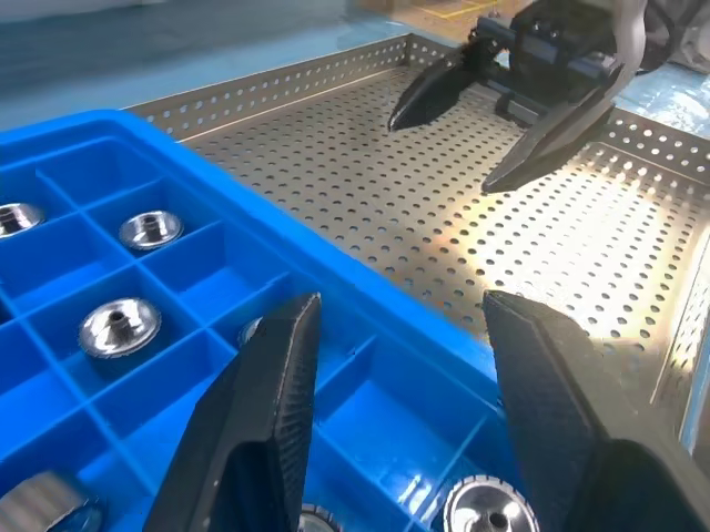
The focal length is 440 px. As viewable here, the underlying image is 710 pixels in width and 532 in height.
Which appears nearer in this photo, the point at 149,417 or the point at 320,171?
the point at 149,417

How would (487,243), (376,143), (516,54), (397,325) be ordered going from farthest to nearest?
(376,143) → (487,243) → (516,54) → (397,325)

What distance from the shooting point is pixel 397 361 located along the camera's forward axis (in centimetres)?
19.1

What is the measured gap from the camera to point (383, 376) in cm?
20.2

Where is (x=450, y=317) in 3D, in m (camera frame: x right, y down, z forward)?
(0.059, 0.029, 0.267)

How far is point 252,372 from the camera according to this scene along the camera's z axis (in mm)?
71

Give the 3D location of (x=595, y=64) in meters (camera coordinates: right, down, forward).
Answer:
(0.107, -0.092, 0.189)

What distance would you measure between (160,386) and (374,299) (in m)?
0.099

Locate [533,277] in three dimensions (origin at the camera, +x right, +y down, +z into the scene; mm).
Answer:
(125, 5, 304)

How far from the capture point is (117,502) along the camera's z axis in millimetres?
163

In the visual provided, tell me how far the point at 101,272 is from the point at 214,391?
214 millimetres

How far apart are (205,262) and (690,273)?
1.155 feet

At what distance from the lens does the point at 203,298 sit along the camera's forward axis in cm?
24.1

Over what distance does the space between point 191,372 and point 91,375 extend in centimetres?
4.7

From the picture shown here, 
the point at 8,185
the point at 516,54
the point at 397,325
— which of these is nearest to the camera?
the point at 397,325

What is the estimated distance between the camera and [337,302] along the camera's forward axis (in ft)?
0.664

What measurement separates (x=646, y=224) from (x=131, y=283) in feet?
1.300

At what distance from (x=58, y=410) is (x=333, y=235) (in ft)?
0.632

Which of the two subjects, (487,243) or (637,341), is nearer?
(637,341)

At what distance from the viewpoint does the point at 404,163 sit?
40.0 cm

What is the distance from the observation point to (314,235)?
0.697 feet

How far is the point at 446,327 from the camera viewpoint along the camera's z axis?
18.0 cm

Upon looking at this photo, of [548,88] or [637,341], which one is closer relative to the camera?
[548,88]
